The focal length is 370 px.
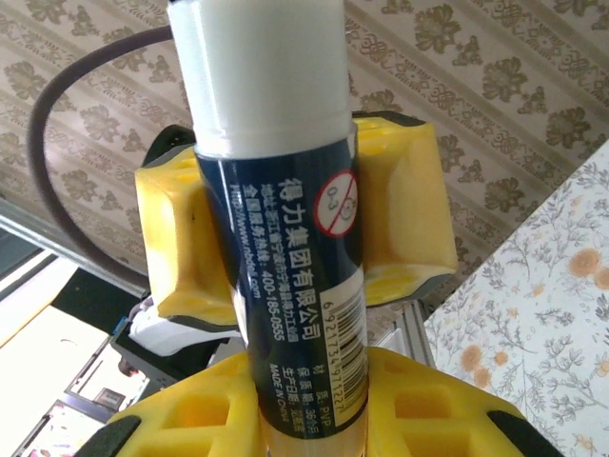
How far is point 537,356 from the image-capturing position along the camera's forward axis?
1.494 feet

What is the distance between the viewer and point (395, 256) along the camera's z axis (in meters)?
0.066

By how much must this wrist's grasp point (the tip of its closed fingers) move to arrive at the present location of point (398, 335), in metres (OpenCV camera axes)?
(0.185, 0.184, 0.665)

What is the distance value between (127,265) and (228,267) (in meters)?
0.826

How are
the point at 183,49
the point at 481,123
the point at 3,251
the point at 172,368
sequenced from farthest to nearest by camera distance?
the point at 3,251
the point at 481,123
the point at 172,368
the point at 183,49

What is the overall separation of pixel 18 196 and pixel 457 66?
85.9 cm

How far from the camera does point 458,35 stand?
557 millimetres

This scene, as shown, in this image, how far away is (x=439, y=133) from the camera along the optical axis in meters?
0.624

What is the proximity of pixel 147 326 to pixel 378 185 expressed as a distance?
1.241ft

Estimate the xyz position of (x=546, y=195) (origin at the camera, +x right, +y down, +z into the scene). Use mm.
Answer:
(426, -58, 654)

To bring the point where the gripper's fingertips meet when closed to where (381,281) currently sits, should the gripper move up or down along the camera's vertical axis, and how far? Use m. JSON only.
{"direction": "up", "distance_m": 0.025}

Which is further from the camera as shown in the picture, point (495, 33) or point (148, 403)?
point (495, 33)

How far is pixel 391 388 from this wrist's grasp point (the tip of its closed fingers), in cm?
2.7

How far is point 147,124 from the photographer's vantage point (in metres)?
0.658

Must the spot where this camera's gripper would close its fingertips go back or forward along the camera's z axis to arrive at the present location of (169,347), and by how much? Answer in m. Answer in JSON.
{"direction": "forward", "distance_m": 0.307}

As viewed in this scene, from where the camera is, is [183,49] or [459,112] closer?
[183,49]

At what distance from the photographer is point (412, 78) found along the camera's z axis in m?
0.589

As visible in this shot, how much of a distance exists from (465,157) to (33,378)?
405.1 cm

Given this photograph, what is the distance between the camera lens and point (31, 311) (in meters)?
3.539

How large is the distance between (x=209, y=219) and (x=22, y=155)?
84.3 centimetres

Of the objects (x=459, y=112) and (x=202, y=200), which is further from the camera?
(x=459, y=112)

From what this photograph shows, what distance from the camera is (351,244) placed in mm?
61

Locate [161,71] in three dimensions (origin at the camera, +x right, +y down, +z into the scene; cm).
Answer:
(-24.4, -26.1, 61.7)

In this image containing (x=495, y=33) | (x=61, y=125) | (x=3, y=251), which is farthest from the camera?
(x=3, y=251)

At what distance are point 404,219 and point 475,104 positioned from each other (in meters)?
0.623

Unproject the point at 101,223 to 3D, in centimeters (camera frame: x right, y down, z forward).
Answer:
(-42.3, -1.0, 75.8)

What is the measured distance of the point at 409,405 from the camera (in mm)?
71
